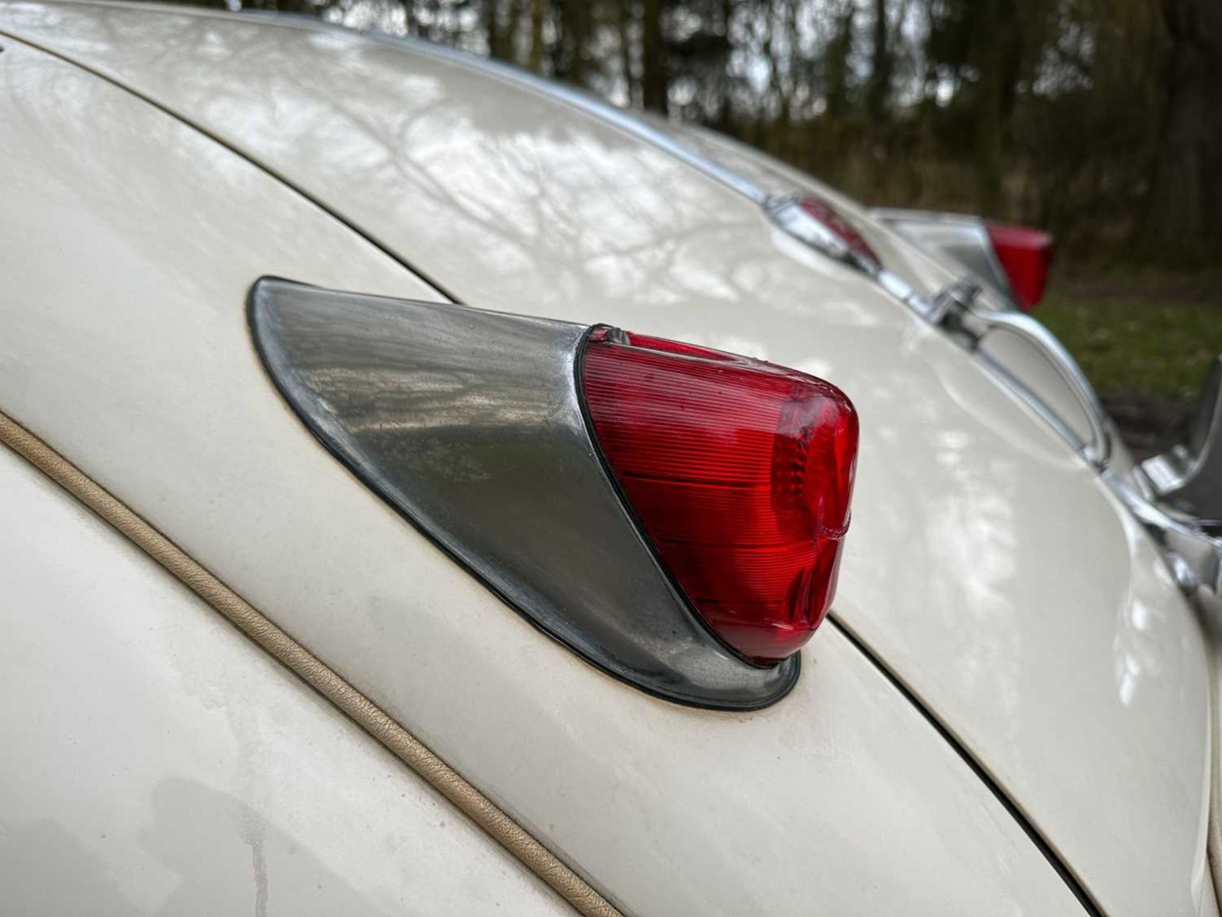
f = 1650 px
Operator: If you stretched a string from the red tail light lens at (729, 478) straight to the tail light assembly at (592, 478), how long would it be, in cm?
Robot: 4.0 centimetres
Operator: Any idea how far the chrome trim strip at (808, 231) is from the spot at pixel (81, 227), in cm?
Robot: 37.6 centimetres
Operator: Measure how far the spot at pixel (750, 654) and the spot at pixel (478, 244) are from each other. Use cm.
Robot: 21.9 centimetres
Operator: distance from camera to the spot at pixel (478, 244), in cm?
Robot: 63.4 centimetres
Operator: From this vantage point, how far off is the red tail light lens at (729, 478), in cm?
Robot: 46.8 centimetres
Operator: Is the chrome trim strip at (808, 231) at a shallower depth than the tail light assembly at (592, 478)?
Robot: No
Operator: Give the depth of the spot at pixel (467, 231) relative to the camera. Use cm.
Robot: 63.9 centimetres
